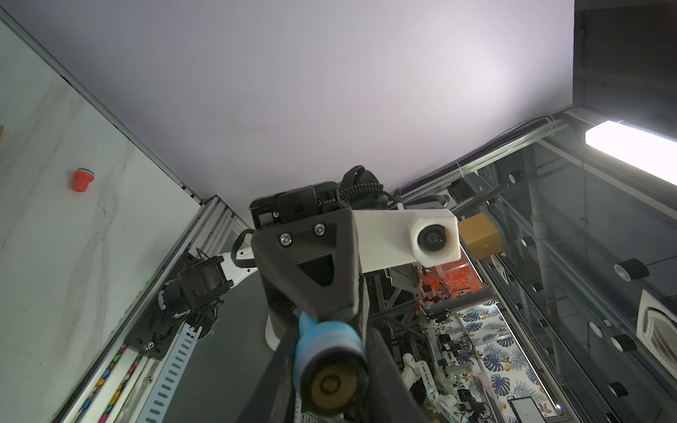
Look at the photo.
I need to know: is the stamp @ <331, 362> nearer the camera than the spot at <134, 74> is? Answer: Yes
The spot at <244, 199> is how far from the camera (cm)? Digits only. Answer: 73.7
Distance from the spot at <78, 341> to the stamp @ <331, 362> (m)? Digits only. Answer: 0.482
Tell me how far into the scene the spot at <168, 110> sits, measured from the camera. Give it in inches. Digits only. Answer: 22.8
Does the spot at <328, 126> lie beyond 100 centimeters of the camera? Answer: No
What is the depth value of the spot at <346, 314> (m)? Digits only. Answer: 0.090
